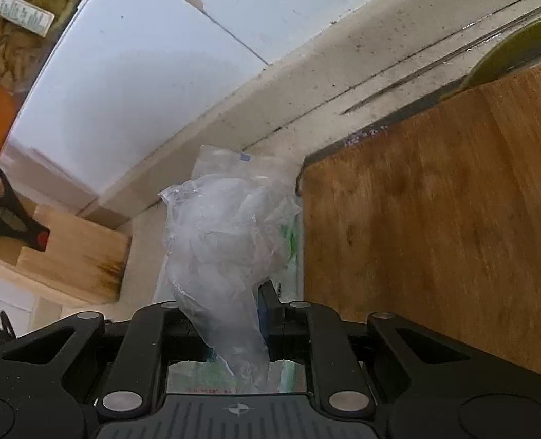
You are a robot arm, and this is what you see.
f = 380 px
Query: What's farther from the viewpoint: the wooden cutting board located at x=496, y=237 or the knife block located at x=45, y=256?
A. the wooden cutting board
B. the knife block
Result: B
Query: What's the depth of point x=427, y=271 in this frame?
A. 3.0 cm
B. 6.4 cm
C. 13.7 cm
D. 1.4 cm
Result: C
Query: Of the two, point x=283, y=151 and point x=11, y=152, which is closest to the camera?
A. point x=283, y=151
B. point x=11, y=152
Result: A
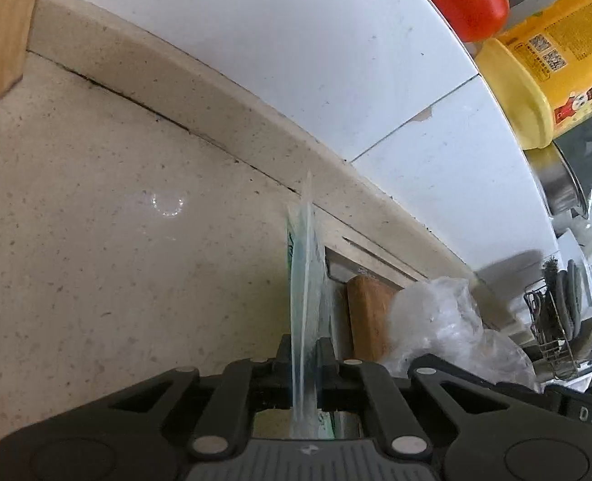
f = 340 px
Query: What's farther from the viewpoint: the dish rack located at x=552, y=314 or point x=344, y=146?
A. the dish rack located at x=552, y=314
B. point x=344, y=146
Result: A
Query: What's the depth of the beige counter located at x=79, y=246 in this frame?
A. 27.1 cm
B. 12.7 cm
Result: B
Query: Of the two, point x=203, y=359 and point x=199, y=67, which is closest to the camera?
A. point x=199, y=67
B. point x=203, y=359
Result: B
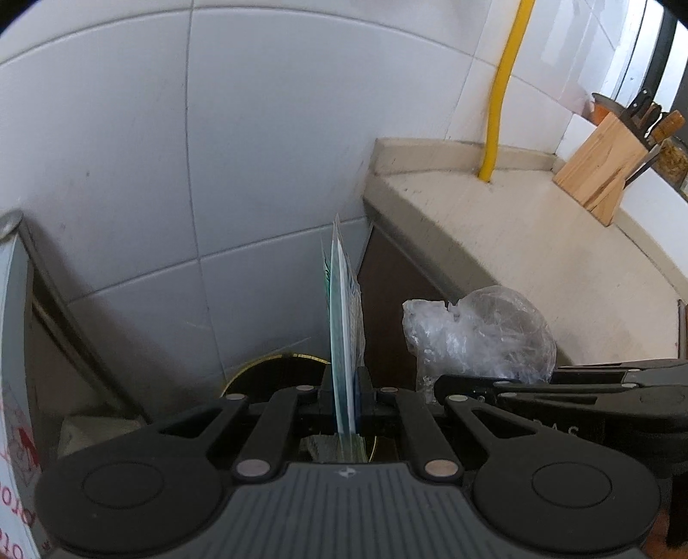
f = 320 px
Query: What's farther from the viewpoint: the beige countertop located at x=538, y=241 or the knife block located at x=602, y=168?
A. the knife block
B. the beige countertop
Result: A
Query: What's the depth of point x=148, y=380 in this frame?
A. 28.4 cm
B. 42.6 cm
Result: B
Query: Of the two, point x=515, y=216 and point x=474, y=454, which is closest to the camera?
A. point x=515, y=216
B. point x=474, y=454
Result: B
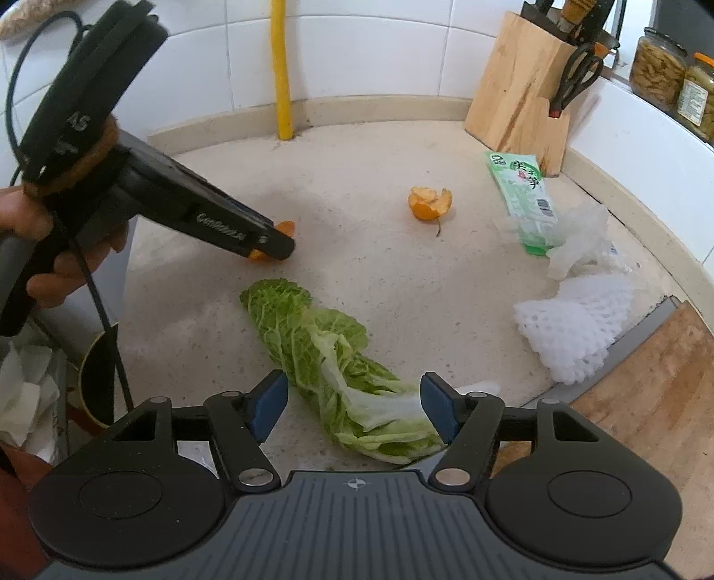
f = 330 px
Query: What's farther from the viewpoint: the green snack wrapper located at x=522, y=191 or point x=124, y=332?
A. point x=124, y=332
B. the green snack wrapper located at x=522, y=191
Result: B
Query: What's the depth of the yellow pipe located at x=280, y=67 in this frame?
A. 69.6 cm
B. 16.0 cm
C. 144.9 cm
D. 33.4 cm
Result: D
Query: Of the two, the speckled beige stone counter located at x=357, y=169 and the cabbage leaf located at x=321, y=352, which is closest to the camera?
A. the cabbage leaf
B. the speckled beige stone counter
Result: A
